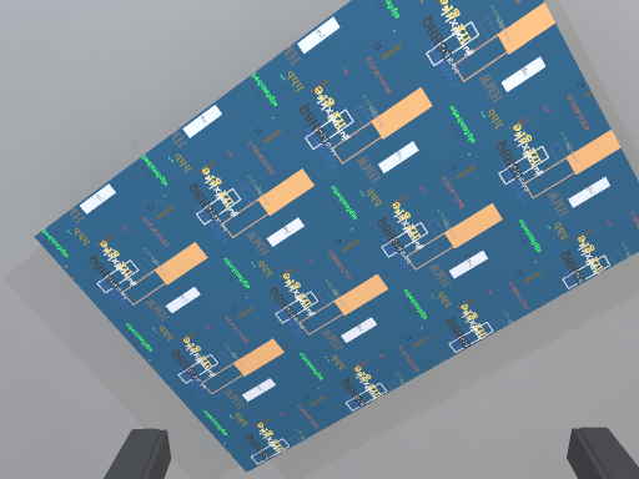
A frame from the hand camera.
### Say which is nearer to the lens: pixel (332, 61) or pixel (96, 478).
The closer one is pixel (332, 61).

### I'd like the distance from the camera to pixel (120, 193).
Somewhere near 220 mm.

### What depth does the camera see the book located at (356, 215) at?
221 mm from the camera.

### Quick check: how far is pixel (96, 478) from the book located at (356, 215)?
My estimate is 205 mm.

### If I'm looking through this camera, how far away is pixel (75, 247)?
About 228 mm.

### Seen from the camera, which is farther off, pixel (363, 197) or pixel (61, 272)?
Pixel (61, 272) sits farther back.

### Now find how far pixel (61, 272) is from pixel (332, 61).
158 mm

